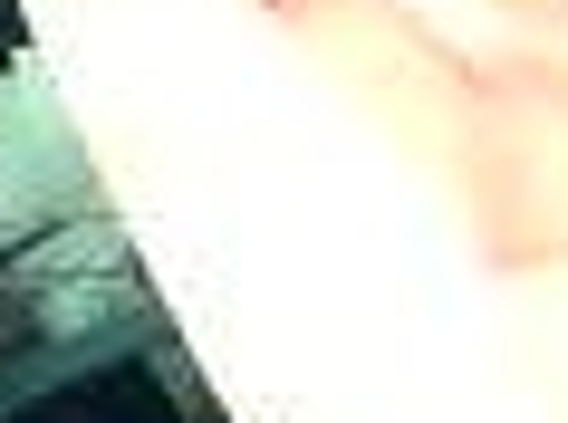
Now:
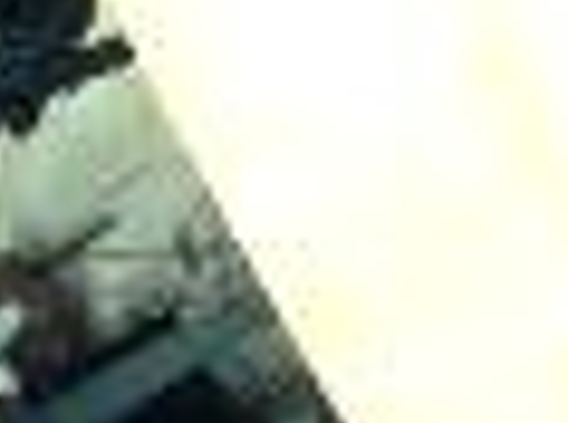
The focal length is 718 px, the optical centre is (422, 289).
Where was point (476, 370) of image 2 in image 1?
[248, 166]
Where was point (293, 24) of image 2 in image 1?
out of view
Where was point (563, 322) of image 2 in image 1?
[310, 76]
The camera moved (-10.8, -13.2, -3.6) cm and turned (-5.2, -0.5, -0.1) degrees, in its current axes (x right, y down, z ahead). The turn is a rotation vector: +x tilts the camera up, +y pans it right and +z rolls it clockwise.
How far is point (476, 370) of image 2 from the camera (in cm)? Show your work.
In image 1: (248, 166)
Lens distortion: small
Corrected for the turn = (248, 166) rotated by (5.2, 0.5, 0.1) degrees = (251, 98)
Disparity in y = 98 - 370 = -272 px
Pixels from centre = 98 - 289 = -191 px
Depth = (focal length × move down - pixels from centre × move ahead) / disparity = (718 × (-13.2) - (-191) × (-3.6)) / (-272) = (-9477.6 - 687.6) / (-272) = -10165.2 / (-272) = 37.4 cm
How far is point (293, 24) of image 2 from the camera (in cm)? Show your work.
In image 1: out of view, so can't triangulate
Estimated depth ≈ 34.4 cm
